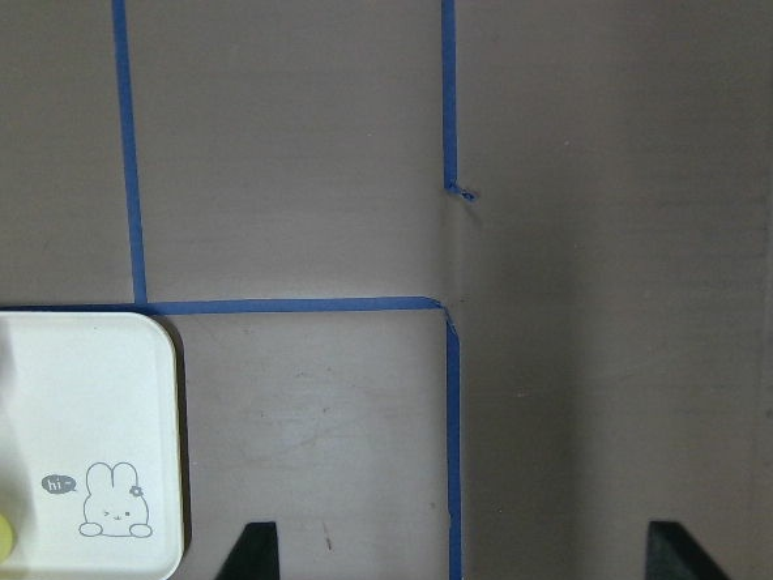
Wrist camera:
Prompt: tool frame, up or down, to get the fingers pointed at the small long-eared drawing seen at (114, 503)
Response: down

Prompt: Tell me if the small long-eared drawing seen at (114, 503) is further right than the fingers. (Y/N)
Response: N

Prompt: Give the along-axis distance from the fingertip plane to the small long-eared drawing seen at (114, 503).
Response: 310 mm

